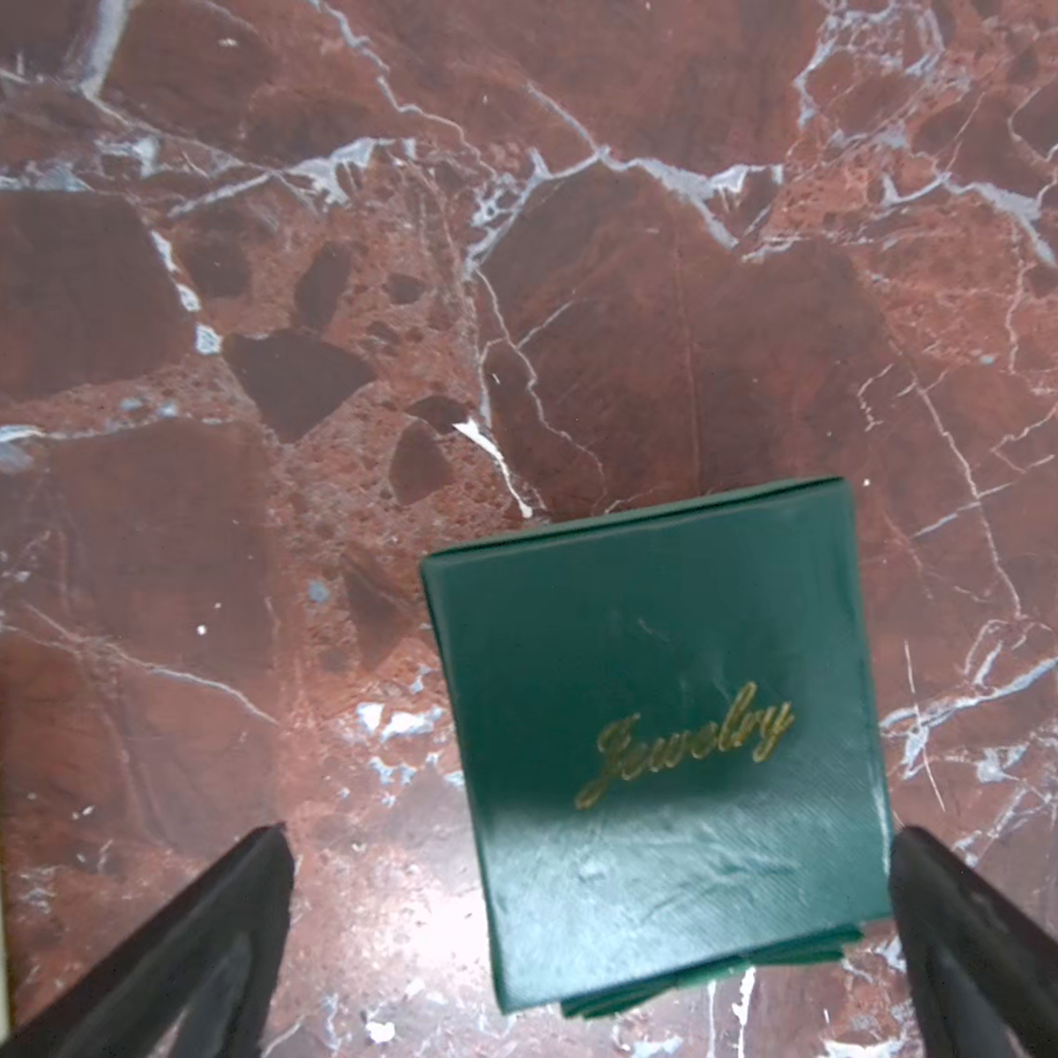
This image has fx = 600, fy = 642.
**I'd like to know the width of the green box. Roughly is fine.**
3 in

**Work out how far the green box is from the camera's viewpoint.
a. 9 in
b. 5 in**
b.

